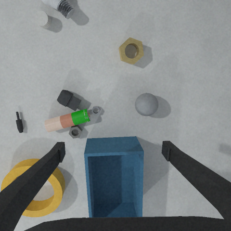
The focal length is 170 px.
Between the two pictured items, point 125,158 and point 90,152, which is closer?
point 90,152

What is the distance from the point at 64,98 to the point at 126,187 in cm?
19.9

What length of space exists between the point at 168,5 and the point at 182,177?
289 millimetres

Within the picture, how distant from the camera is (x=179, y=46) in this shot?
265 millimetres

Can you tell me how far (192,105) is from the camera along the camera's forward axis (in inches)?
11.50

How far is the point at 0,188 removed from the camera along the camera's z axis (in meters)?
0.304

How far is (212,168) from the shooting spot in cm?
32.8

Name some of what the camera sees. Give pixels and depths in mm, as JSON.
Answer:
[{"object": "battery", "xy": [67, 120], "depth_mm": 260}, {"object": "ball", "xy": [146, 104], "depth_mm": 249}, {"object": "nut", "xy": [94, 112], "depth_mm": 276}, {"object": "bin", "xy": [114, 176], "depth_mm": 313}, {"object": "plug", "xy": [68, 99], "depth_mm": 254}]

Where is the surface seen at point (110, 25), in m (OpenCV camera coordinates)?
(-0.007, -0.131, 0.249)

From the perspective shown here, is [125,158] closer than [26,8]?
No

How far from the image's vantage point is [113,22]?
24.8cm

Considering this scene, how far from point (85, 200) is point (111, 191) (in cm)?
5.6

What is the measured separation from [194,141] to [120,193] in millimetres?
167

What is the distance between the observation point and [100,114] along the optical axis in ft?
0.928

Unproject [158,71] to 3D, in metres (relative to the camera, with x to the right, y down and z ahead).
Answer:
(0.067, -0.068, 0.273)

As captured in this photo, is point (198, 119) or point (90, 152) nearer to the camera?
point (90, 152)

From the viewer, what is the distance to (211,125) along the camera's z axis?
0.304m

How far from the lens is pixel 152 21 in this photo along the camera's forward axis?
9.96 inches
